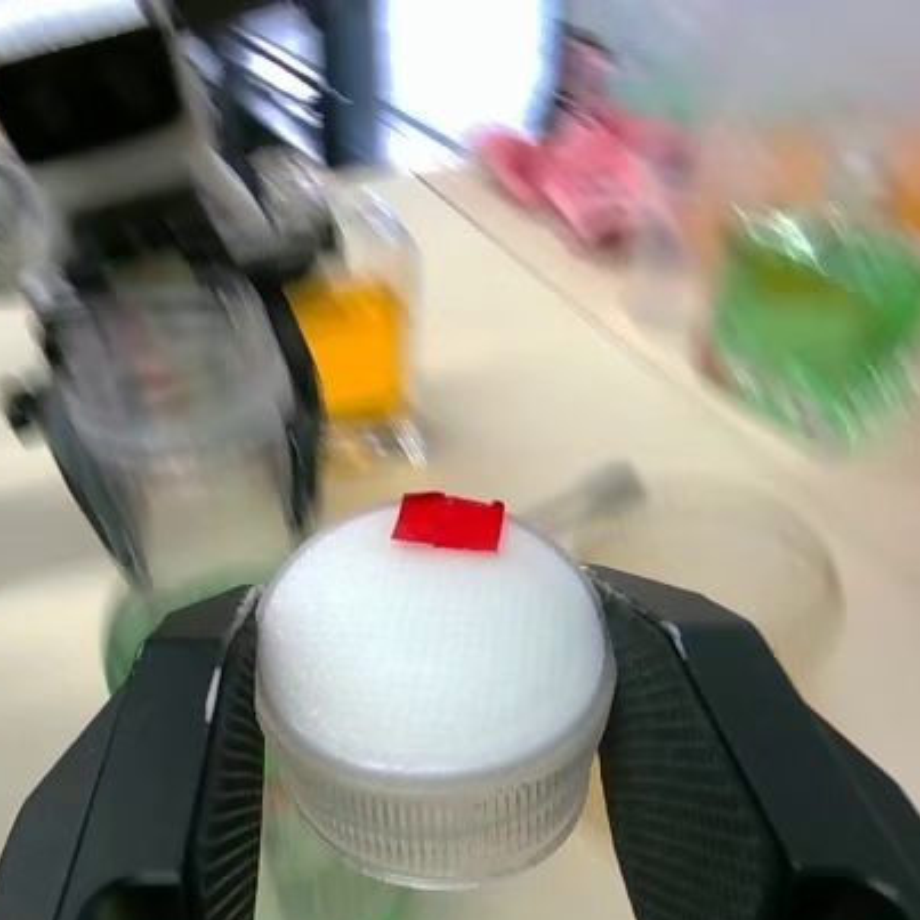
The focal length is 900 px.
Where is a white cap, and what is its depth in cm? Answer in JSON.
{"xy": [432, 688], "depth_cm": 8.4}
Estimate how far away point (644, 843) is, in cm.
7.7
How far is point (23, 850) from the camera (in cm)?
6.2
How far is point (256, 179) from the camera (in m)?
0.25
